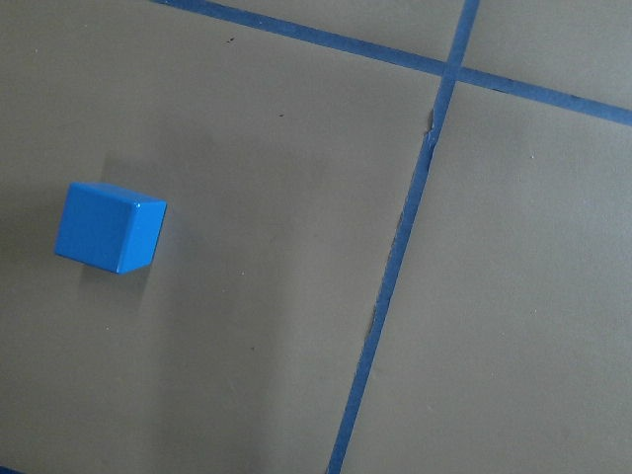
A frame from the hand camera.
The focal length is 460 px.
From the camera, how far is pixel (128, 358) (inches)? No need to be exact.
14 in
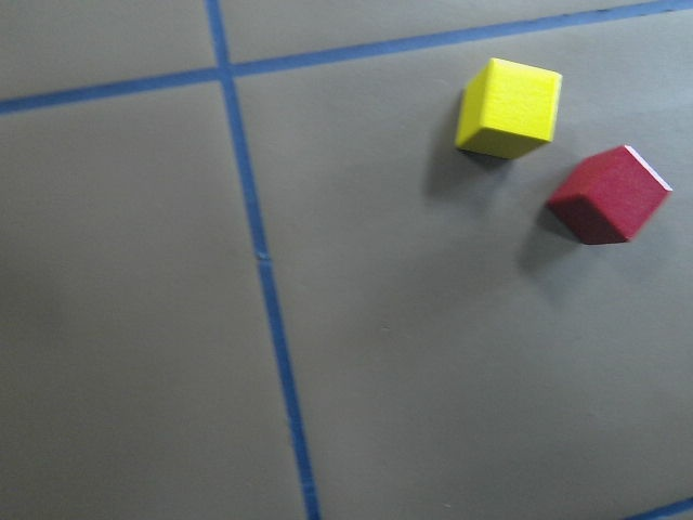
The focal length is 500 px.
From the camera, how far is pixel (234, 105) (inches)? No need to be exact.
14 in
